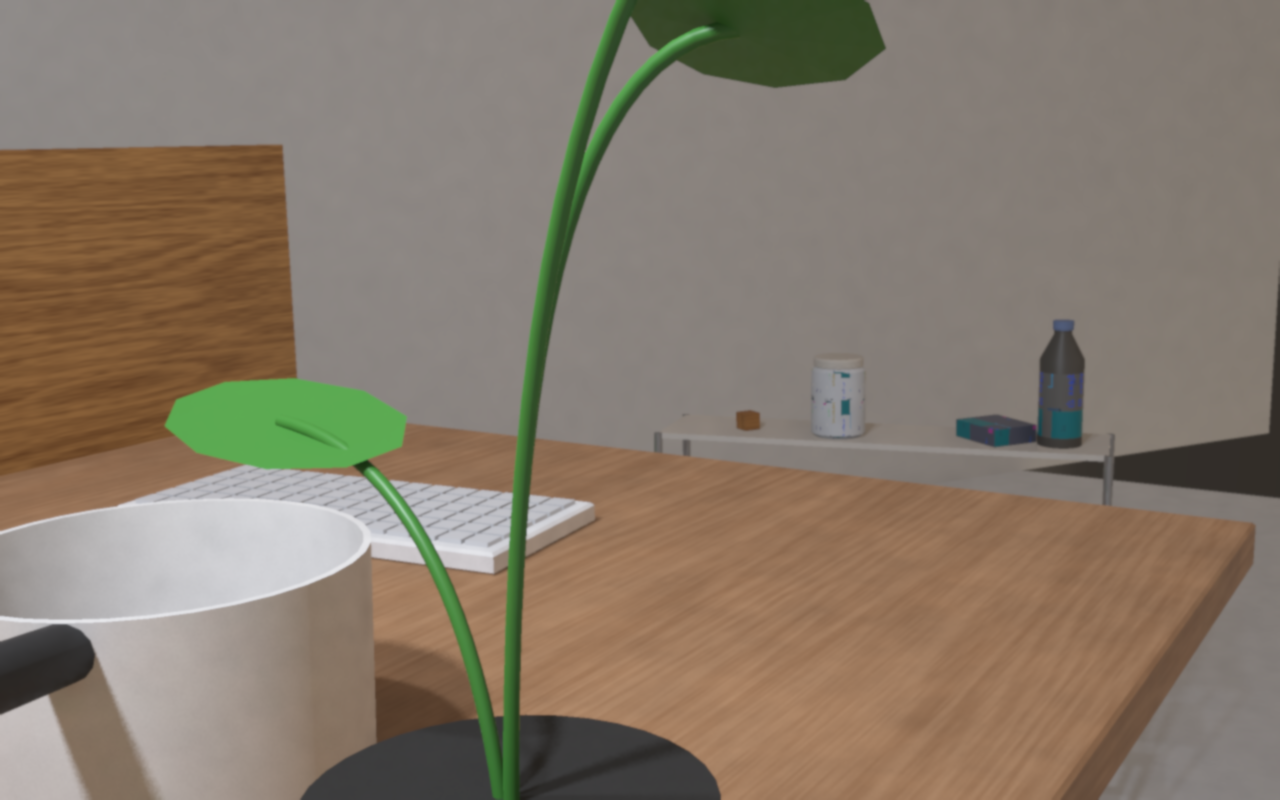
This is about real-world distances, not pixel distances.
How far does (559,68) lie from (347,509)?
3.146 meters

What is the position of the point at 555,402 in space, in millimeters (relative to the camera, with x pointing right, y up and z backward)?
(-242, -7, -4078)

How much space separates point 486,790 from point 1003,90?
14.962 feet

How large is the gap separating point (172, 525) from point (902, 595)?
1.288 feet

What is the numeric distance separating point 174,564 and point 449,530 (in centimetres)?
25.4

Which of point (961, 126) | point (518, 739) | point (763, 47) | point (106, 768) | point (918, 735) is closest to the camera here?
point (763, 47)

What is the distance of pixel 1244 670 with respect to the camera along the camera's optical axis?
3067 millimetres

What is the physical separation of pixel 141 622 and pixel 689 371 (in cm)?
378.4

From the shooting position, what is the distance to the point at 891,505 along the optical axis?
0.990 metres

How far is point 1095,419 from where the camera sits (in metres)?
5.017

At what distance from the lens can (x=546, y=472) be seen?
1.106 metres

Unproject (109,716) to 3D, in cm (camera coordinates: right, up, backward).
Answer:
(-18.4, -11.0, -49.6)

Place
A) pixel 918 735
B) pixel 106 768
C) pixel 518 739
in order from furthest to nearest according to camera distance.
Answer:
1. pixel 918 735
2. pixel 106 768
3. pixel 518 739

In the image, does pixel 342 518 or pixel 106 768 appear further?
pixel 342 518

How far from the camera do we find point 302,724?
53.2 centimetres

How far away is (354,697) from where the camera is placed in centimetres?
56.0

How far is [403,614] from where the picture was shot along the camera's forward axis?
2.562 ft

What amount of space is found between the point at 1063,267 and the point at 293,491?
4.234m

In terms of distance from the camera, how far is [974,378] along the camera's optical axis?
4.746 m

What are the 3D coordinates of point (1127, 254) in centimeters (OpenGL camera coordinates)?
(169.8, 50.7, -496.3)

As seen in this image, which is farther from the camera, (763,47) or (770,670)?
(770,670)

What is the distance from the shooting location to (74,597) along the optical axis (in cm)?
63.4

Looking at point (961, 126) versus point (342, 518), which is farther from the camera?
point (961, 126)
